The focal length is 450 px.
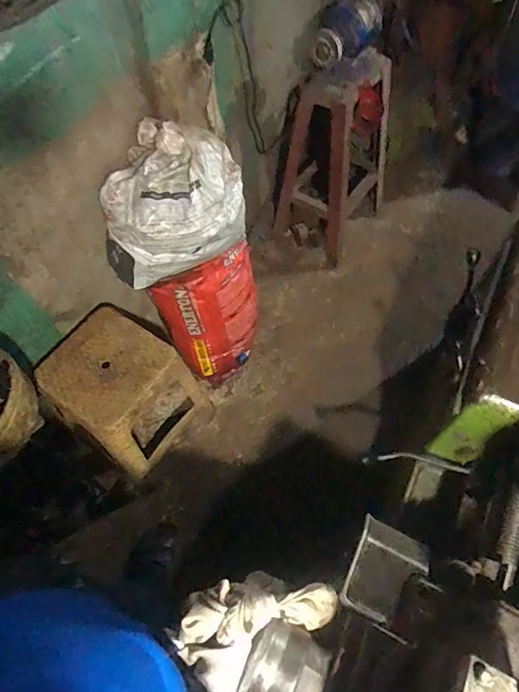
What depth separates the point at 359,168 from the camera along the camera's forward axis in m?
1.726

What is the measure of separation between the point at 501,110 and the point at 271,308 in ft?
4.529

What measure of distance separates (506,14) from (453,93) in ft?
1.099

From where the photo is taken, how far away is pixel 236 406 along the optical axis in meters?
1.665

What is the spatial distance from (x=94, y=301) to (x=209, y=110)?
695 mm

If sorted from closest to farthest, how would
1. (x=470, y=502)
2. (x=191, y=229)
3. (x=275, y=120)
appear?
(x=470, y=502) → (x=191, y=229) → (x=275, y=120)

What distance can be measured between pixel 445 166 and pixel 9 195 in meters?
1.993

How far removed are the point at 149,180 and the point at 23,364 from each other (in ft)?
2.020

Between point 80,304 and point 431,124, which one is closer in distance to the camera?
point 80,304

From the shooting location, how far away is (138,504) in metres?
1.520

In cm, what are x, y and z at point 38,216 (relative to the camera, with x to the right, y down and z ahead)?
(-52.6, -30.8, 107.5)

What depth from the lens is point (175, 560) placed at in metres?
1.414

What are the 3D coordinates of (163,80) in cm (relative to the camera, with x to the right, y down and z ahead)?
(-24.0, -66.6, 113.2)

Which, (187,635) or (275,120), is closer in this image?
(187,635)

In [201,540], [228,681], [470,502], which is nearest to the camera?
[228,681]

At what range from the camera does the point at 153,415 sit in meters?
1.630

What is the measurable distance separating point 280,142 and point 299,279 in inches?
21.30

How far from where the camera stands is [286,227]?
6.980 feet

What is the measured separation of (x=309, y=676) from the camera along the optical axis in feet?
1.778

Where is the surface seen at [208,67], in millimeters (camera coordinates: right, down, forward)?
(-137, -750, 1215)

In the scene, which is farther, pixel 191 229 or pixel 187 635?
pixel 191 229

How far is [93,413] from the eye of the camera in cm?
120.5

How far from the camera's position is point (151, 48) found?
1046 mm
